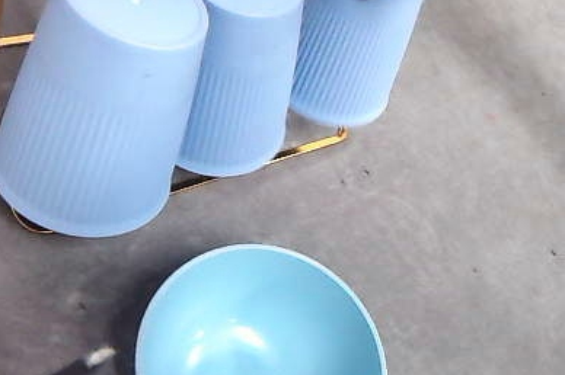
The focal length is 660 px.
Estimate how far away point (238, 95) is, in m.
0.33
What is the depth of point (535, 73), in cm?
65.3
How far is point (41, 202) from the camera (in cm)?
29.8
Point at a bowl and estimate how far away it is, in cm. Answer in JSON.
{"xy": [259, 369], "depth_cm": 35.0}
